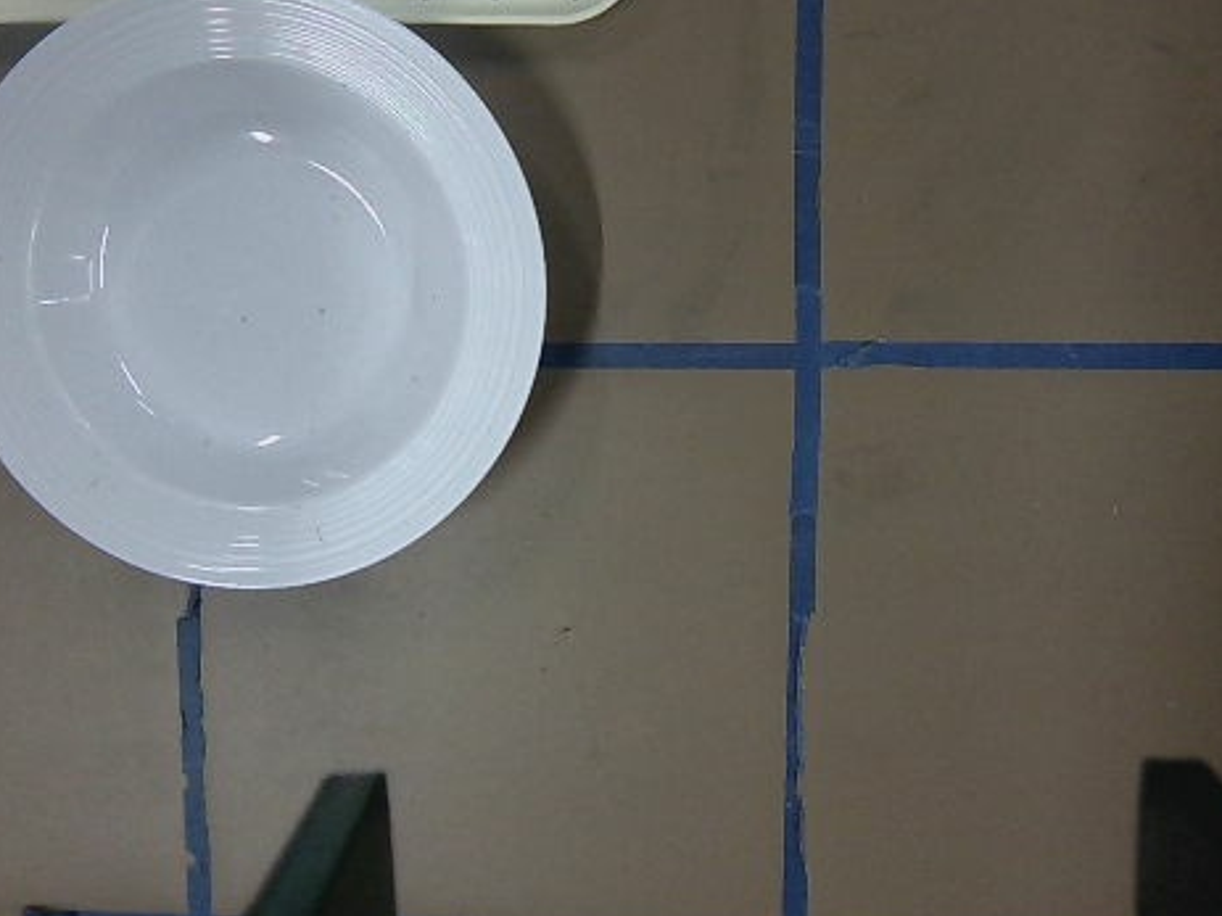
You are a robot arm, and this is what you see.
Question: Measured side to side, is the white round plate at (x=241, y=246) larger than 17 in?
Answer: No.

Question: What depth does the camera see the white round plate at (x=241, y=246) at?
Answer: Maybe 46.7 cm.

